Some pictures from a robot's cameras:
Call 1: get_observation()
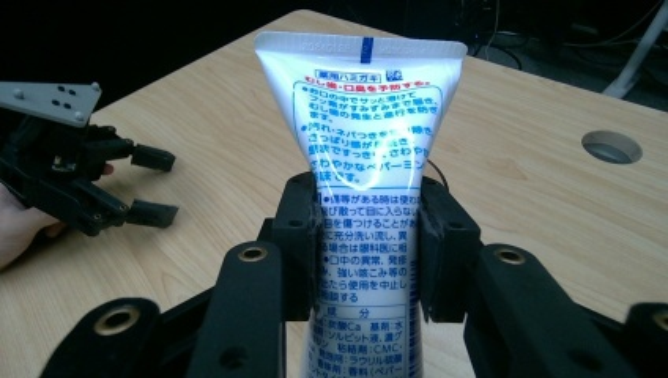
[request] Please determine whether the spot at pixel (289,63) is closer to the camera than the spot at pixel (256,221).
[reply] Yes
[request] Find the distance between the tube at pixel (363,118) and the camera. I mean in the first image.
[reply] 9.4 centimeters
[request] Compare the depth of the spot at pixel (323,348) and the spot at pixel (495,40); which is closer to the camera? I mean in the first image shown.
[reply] The spot at pixel (323,348)
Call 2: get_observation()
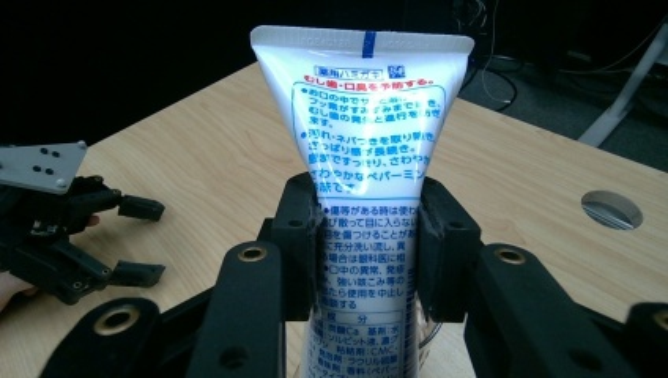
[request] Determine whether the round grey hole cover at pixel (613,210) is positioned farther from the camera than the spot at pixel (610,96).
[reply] No
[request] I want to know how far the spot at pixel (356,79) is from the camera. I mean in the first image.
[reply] 9.7 centimeters
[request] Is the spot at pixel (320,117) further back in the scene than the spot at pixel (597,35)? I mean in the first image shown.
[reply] No
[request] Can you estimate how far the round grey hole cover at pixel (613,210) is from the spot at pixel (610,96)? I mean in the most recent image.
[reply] 155.6 centimeters
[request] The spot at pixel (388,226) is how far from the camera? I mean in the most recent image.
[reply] 8.7 centimeters
